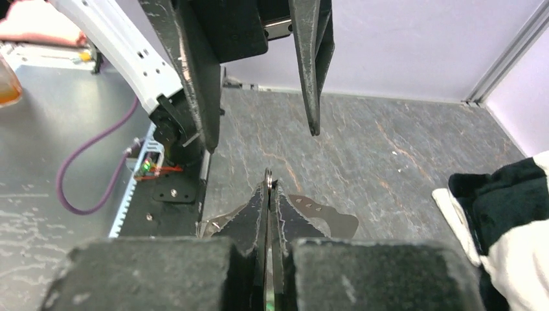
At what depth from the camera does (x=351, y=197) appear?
20.00 inches

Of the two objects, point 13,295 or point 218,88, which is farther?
point 13,295

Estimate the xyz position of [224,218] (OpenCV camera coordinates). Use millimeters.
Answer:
(-78, 101, 455)

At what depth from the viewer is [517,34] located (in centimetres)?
66.9

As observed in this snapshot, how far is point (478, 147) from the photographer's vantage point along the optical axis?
63.8 cm

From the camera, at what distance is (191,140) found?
0.430 meters

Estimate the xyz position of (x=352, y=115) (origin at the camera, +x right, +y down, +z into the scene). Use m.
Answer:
(0.188, -0.098, 0.661)

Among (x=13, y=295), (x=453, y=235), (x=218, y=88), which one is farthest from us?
(x=453, y=235)

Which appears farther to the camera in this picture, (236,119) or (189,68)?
(236,119)

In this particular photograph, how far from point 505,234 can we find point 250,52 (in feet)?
1.439

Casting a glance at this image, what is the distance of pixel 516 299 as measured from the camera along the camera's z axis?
356 millimetres

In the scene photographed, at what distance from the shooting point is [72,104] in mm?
577

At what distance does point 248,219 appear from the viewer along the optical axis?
0.305ft

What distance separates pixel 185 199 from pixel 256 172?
135mm

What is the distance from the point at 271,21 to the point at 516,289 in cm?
44.2

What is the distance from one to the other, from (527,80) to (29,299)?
1039mm

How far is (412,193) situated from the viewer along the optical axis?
529 millimetres
